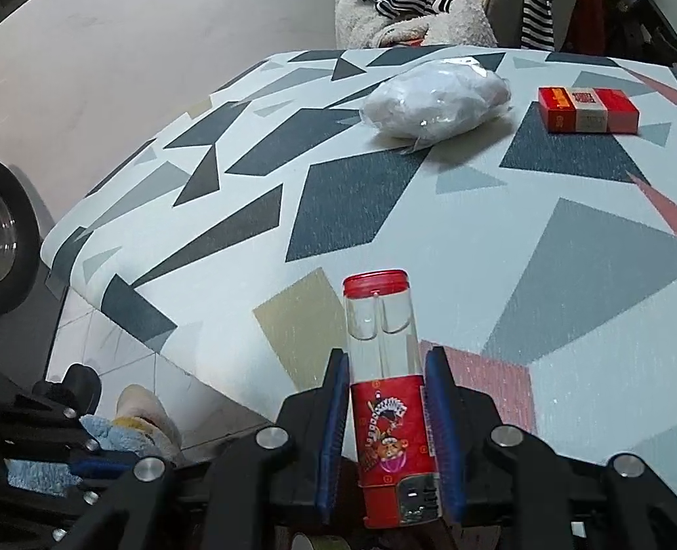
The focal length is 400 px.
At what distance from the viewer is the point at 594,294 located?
0.179 metres

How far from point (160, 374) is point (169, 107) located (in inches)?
30.91

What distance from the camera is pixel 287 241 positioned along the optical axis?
0.283 metres

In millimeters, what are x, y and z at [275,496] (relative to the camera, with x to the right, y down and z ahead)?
(-13, 43, 69)

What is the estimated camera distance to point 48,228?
119.9 centimetres

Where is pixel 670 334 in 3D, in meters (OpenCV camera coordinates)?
(0.161, 0.031, 0.147)

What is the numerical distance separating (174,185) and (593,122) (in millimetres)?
421

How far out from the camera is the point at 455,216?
253 millimetres

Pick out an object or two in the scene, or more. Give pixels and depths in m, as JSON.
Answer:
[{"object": "red cigarette box", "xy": [587, 109], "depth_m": 0.270}, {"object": "white crumpled bag", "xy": [439, 105], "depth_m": 0.275}, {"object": "patterned table", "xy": [584, 269], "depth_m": 0.192}]

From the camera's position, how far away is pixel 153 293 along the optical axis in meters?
0.287

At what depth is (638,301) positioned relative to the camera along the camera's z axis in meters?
0.166

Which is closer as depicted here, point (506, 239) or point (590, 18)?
point (506, 239)

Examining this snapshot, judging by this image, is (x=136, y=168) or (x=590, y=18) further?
(x=590, y=18)

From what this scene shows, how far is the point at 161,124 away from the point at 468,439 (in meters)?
1.306

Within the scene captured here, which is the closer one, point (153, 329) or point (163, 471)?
point (163, 471)

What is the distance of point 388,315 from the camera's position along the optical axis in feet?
0.417

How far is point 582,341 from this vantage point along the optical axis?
0.164 metres

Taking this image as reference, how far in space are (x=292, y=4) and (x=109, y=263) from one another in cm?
102.3
